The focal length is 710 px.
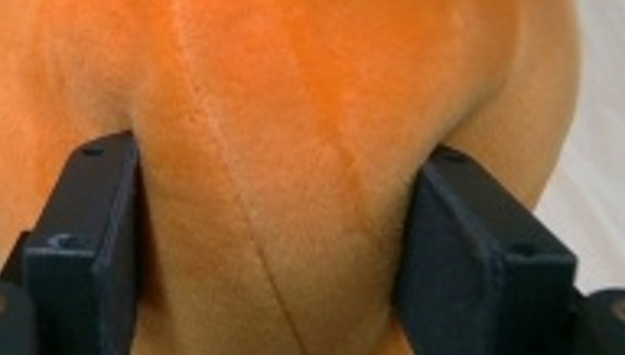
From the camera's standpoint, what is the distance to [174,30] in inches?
3.22

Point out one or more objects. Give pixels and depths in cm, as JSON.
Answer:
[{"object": "orange plush ball", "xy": [271, 73], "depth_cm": 8.2}]

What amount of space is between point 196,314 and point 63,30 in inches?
1.59

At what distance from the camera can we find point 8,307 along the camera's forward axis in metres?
0.063

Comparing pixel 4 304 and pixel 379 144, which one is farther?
pixel 379 144

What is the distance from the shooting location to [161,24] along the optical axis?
0.082 m

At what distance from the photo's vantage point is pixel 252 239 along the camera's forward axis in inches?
3.35

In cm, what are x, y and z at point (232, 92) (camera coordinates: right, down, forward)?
(-0.9, -1.0, 8.2)

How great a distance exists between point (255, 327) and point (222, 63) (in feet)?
0.109

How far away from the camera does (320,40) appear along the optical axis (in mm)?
84

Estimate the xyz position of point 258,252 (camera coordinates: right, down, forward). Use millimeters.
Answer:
(-7, 9, 86)

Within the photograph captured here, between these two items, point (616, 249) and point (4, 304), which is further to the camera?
point (616, 249)

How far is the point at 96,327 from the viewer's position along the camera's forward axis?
0.068 metres

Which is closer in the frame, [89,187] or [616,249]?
[89,187]

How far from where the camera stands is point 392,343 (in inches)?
3.95

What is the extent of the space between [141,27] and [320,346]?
4.6cm

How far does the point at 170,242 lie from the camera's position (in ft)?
0.286
